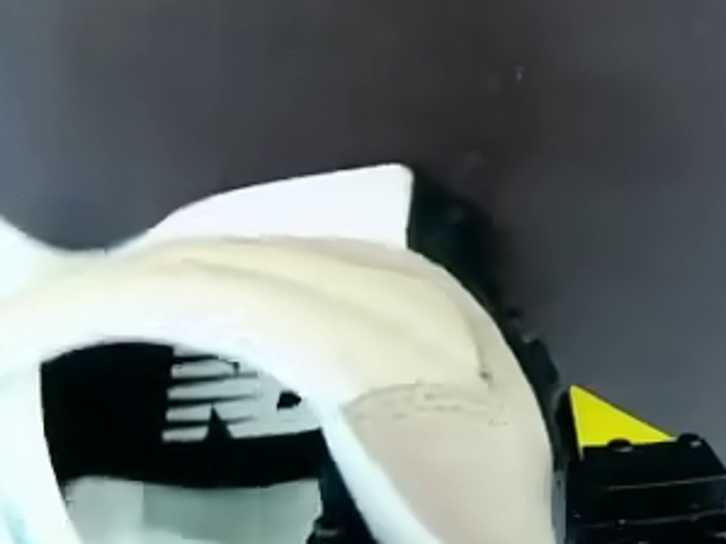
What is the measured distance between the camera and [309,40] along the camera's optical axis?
0.474ft

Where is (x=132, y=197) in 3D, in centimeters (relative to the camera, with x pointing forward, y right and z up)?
(17.6, -8.8, 2.3)

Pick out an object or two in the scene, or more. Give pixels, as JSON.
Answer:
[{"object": "shoe", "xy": [205, 338]}]

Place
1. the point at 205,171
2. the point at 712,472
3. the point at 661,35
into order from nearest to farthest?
the point at 712,472
the point at 661,35
the point at 205,171

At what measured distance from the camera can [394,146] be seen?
14.8 cm

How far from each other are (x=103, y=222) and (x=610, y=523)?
0.625 ft

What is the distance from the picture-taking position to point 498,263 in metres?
0.151

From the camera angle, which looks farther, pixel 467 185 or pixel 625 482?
pixel 467 185

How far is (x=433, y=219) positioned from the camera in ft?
0.470

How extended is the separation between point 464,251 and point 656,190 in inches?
2.41

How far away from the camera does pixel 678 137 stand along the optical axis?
12.6 cm

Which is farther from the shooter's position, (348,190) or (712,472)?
(348,190)

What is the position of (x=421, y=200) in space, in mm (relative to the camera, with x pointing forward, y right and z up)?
(146, 17, 21)

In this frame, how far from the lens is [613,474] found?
75mm

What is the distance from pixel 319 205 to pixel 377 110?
0.037m

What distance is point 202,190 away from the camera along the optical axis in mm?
167

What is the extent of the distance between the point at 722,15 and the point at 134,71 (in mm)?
198

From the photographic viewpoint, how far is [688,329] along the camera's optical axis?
14.3 cm
